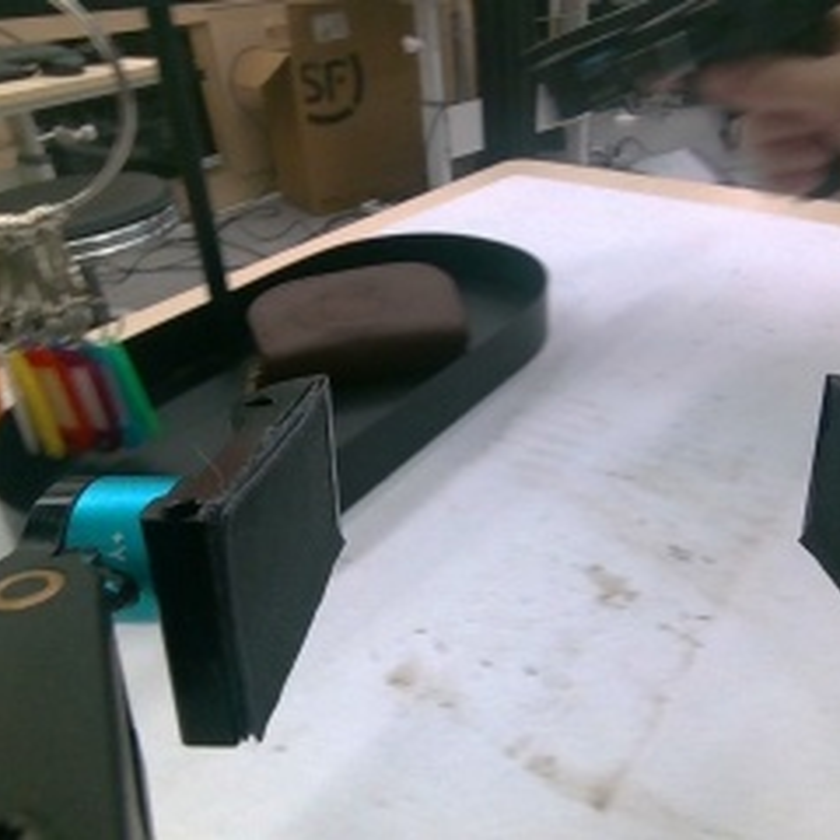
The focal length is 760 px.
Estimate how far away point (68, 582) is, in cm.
6.7
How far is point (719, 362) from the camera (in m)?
0.387
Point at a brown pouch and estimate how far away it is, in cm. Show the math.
Pixel: (362, 323)
Endpoints: (258, 342), (462, 309)
Size in the image = sqrt((462 - 258)**2 + (342 - 309)**2) = 207 px
True size ~ 10.1 cm
Distance from the camera = focal length * true size / size in the image = 760 * 10.1 / 207 = 37.1 cm
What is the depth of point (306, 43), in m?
2.334
